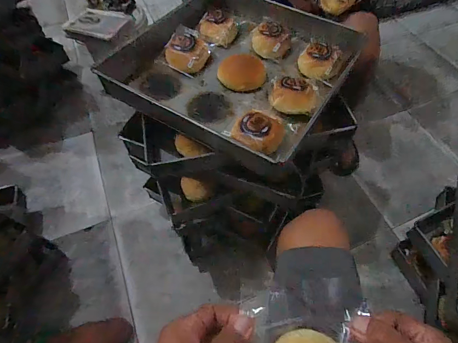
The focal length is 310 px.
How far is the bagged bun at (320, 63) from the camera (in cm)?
68.2
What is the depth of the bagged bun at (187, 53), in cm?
66.8
